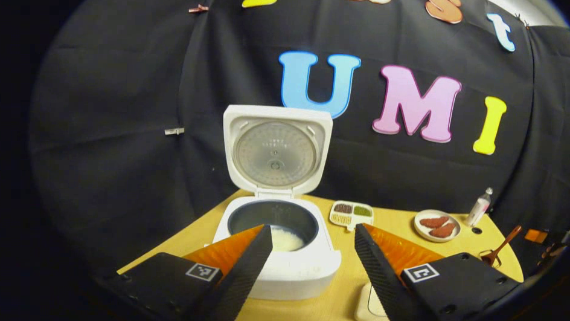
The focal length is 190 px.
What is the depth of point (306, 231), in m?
0.416
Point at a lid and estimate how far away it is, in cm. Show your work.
Position in the image: (276, 136)
Edge pixels: (225, 148), (326, 152)
Size in the image = √((326 − 225)² + (152 − 148)²) = 101 px
Real size ≈ 23.6 cm
Depth = focal length × real size ÷ size in the image = 190 × 23.6 ÷ 101 = 44.4 cm
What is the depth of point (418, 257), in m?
0.079
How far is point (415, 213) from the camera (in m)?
0.651
